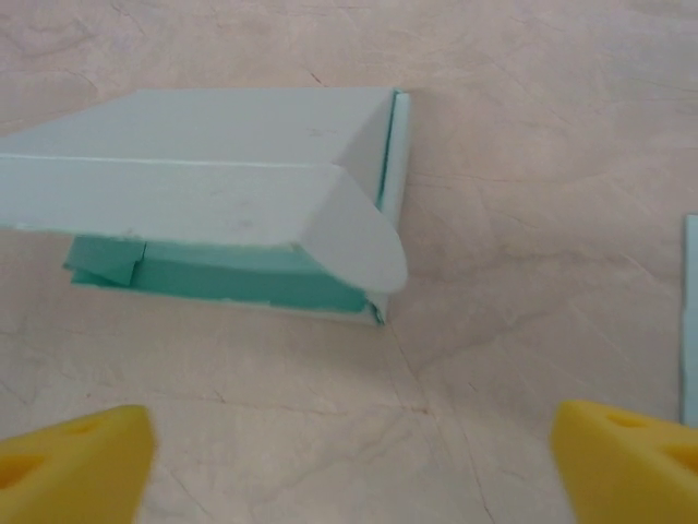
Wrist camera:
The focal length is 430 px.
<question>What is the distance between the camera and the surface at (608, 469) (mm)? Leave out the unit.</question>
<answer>74</answer>
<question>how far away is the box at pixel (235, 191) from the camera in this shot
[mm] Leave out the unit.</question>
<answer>108</answer>
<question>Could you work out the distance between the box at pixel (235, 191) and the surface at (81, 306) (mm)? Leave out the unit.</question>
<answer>186</answer>
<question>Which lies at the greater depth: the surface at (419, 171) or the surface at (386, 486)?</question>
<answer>surface at (419, 171)</answer>
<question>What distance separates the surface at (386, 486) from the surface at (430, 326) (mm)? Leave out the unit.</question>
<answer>71</answer>
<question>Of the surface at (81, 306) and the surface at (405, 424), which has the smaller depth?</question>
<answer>surface at (405, 424)</answer>
